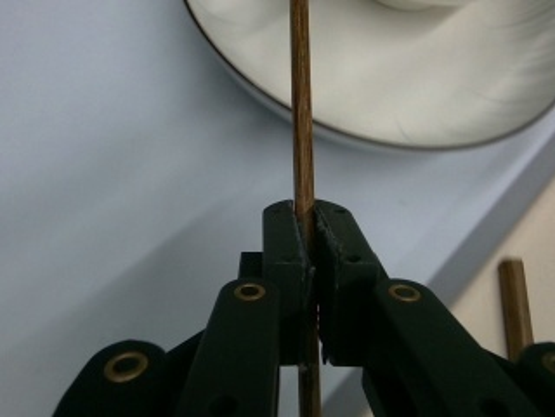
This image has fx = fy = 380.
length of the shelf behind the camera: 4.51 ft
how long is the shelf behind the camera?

The shelf behind the camera is 4.51 ft long.

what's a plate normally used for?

A plate is normally used for serving and eating food.

Is the surface at 118,172 more remote from the camera than the thin brown wooden chopstick at 302,105? Return a boolean.

True

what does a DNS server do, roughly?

Translates domain names into IP addresses

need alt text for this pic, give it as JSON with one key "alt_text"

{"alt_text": "A dark robotic gripper holding a thin brown wooden stick near a pale plate with a dark rim"}

In this picture, how far from the camera is the surface at 245,219 (cm)? Leave out the unit.

15

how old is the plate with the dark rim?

I can't tell the plate's age from a photo.

